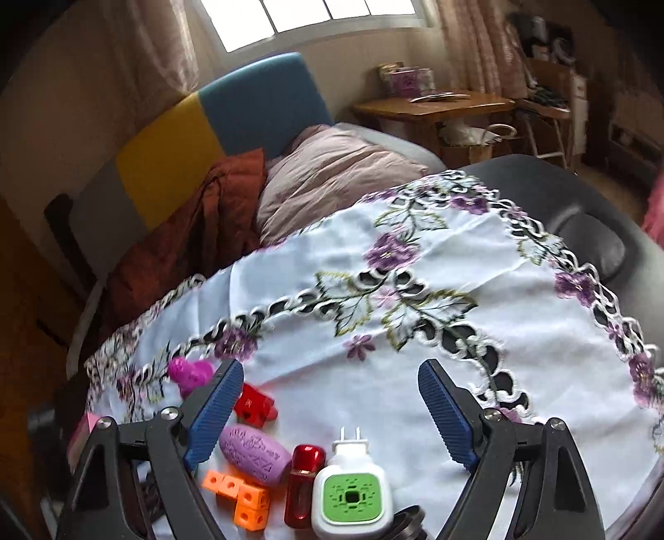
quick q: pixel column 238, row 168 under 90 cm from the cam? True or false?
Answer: True.
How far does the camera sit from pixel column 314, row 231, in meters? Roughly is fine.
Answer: Looks like 0.37 m.
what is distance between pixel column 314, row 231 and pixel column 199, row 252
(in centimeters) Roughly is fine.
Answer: Approximately 34 cm.
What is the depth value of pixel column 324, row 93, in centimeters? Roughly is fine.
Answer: 88 cm or so.
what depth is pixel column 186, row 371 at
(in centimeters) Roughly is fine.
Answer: About 23 cm from the camera.
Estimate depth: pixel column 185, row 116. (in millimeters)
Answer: Estimated at 591 mm.
